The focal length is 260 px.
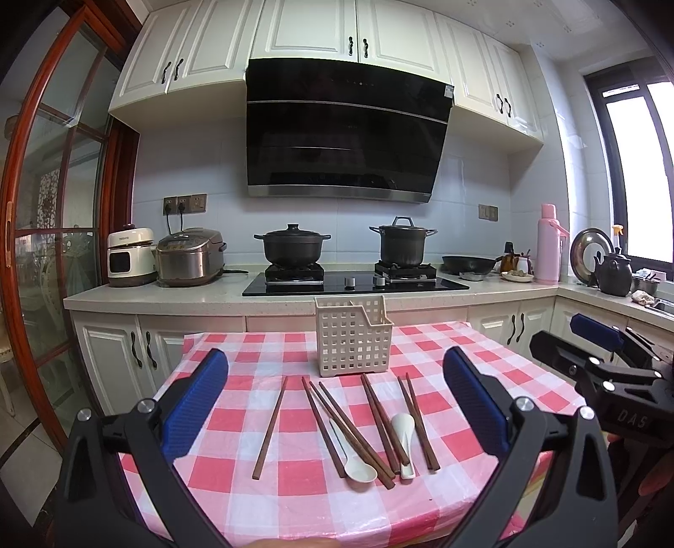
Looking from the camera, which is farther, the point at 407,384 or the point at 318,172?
the point at 318,172

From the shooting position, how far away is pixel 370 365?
0.504 meters

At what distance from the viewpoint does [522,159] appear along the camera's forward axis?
1275 mm

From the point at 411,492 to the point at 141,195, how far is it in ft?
5.333

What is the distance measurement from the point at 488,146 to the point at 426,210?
2.325 ft

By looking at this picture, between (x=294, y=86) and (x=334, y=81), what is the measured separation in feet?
0.546

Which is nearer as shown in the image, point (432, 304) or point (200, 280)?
point (432, 304)

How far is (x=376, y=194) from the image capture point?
3.990 feet

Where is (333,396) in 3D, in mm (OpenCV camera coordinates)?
(-4, 209, 427)

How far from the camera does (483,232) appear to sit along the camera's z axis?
145.9 centimetres

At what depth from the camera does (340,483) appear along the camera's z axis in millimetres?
236

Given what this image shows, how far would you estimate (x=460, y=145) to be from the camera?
134.7 centimetres

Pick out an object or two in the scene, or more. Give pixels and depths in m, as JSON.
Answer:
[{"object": "pink-and-white checked plastic cloth", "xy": [261, 358], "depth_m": 0.567}, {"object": "pale counter", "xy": [167, 295], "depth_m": 0.746}]

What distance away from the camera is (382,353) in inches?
19.78

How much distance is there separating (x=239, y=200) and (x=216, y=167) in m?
0.226

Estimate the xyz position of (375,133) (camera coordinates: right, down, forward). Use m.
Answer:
(0.176, -0.636, 1.020)

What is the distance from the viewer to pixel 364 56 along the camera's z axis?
831mm

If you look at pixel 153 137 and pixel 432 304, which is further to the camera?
pixel 153 137
